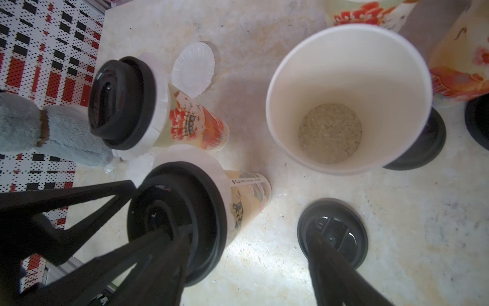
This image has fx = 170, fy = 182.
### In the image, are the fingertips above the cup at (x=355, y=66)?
no

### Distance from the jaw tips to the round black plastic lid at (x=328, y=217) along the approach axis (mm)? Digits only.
109

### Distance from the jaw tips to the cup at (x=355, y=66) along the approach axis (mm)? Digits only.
80

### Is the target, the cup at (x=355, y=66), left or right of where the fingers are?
right

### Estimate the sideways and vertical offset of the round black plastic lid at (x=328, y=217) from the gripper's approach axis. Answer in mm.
111 to the right / 93 down

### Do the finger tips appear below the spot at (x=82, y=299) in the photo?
no

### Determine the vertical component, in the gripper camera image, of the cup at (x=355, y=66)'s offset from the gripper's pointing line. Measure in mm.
83 up

